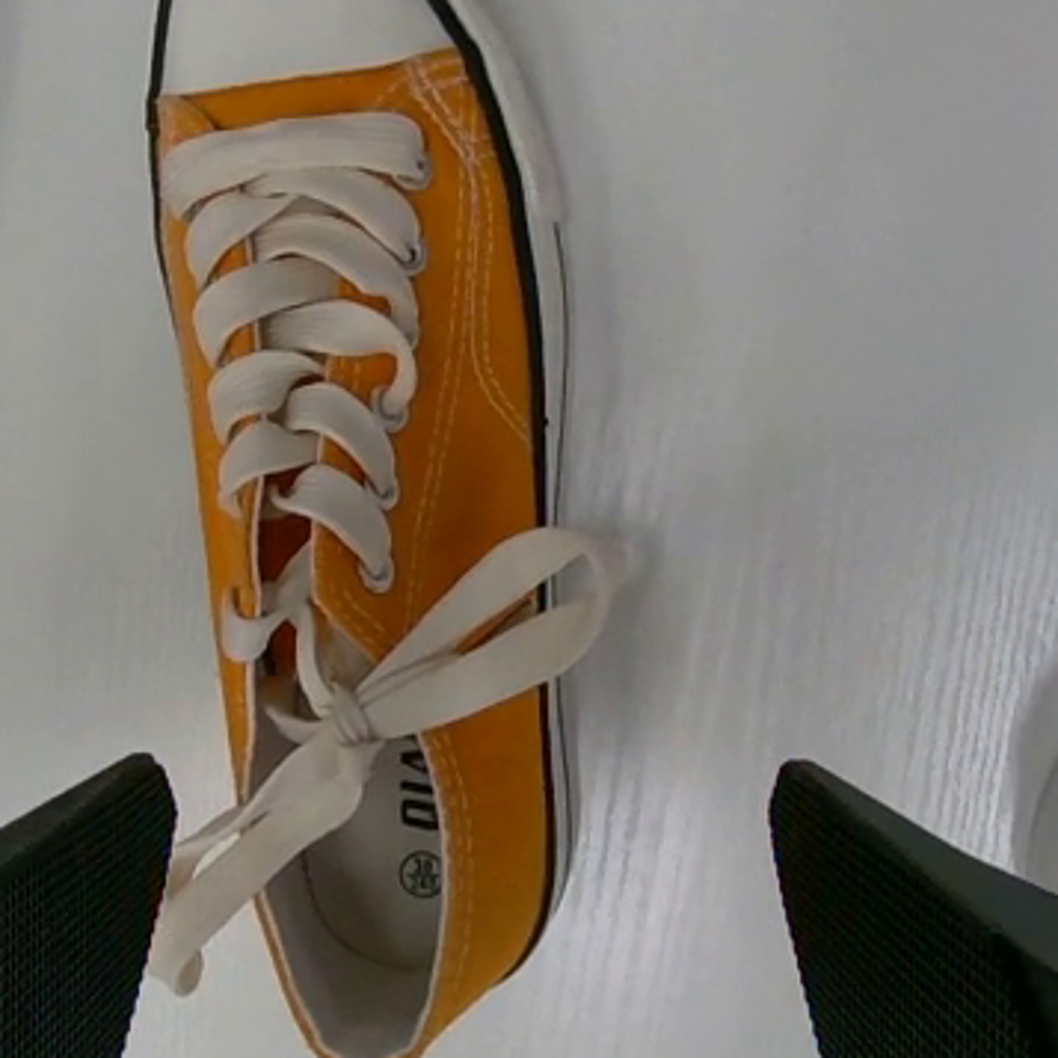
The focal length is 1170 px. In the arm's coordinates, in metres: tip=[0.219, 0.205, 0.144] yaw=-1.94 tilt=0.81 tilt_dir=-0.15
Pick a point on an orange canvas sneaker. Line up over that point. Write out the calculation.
Orange canvas sneaker: pixel (357, 194)
Where the gripper would land: (598, 677)
Error right in the picture: about -0.042 m
Error up in the picture: about 0.100 m
Picture right, in the arm's axes = (cos(yaw), sin(yaw)) = (cos(-1.94), sin(-1.94)) = (-0.361, -0.933)
Picture up, in the arm's axes = (-sin(yaw), cos(yaw)) = (0.933, -0.361)
Move = error right * picture right + error up * picture up = -0.042 * (-0.361, -0.933) + 0.100 * (0.933, -0.361) = (0.108, 0.003) m
Goal = tip + move = (0.219, 0.205) + (0.108, 0.003) = (0.327, 0.208) m
Length of the move = sqrt(0.108^2 + 0.003^2) = 0.108 m
Lined up before the move (within 0.02 m)? 0.108 >= 0.02, so no
